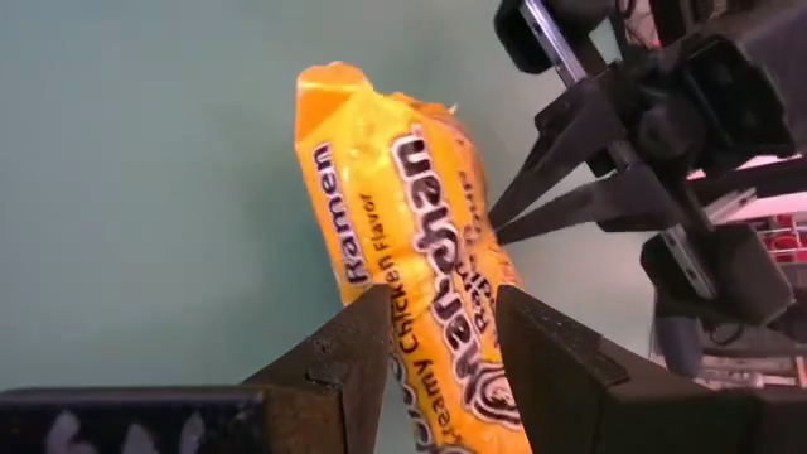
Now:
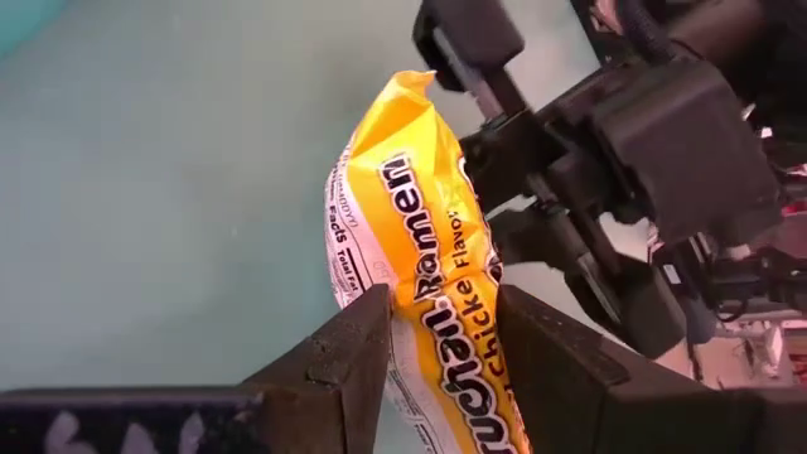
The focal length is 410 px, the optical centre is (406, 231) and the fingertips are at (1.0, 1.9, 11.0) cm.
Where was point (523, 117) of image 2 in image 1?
[614, 70]
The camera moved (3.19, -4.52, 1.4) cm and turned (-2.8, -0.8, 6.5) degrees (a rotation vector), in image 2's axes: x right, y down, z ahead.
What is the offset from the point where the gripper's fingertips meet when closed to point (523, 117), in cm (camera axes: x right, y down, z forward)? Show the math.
In image 1: (614, 70)
Lens distortion: small
Corrected for the turn = (614, 70) rotated by (2.8, 0.8, -6.5) degrees = (605, 21)
Shift in y = 21 - 117 = -96 px
Pixels from centre = 21 - 231 = -210 px
Depth = (focal length · move down - pixels from centre · move ahead) / shift = (410 · (-4.52) - (-210) · 1.4) / (-96) = (-1853.2 - (-294)) / (-96) = -1559.2 / (-96) = 16.2 cm
Right of the camera = (x - centre x) · depth / focal length = (523 - 406) · 16.2 / 410 = 4.6 cm
Down from the camera = (y - centre y) · depth / focal length = (117 - 231) · 16.2 / 410 = -4.5 cm
From the fingertips = (right, down, depth) - fingertips = (4.6, -4.5, 16.2) - (1.0, 1.9, 11.0) = (3.6, -6.4, 5.2) cm
Between the fingers? no
